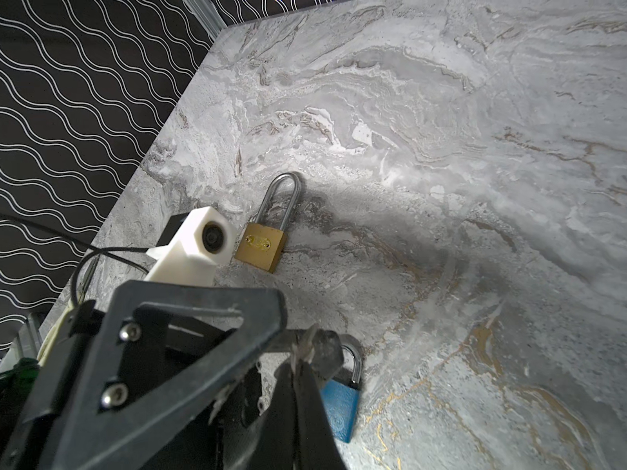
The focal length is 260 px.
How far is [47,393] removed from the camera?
8.8cm

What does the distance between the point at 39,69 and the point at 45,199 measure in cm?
21.8

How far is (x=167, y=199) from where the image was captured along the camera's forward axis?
43.4 centimetres

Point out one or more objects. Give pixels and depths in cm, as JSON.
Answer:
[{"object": "long-shackled brass padlock", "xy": [260, 245], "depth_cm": 29.0}, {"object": "grey marbled tabletop", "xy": [503, 204], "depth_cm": 22.0}, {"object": "small blue padlock", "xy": [339, 406], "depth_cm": 20.5}]

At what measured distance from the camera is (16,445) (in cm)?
8.1

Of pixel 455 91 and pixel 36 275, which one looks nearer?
pixel 455 91

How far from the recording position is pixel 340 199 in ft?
0.939

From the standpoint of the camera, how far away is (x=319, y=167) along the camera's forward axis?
0.315 meters

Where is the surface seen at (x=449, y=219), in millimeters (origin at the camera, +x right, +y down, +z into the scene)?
(115, -13, 233)

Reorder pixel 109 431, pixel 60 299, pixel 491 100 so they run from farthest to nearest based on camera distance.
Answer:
pixel 60 299, pixel 491 100, pixel 109 431

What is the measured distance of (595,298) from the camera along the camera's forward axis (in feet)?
0.590

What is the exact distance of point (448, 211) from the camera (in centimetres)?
23.5

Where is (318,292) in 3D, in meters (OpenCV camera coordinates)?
(0.004, 0.052, 0.259)

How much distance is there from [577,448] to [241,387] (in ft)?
0.627

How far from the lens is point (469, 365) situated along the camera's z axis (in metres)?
0.193

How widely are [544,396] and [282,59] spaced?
0.488 metres

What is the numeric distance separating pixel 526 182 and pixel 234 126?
1.259ft

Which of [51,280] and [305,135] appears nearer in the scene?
[305,135]
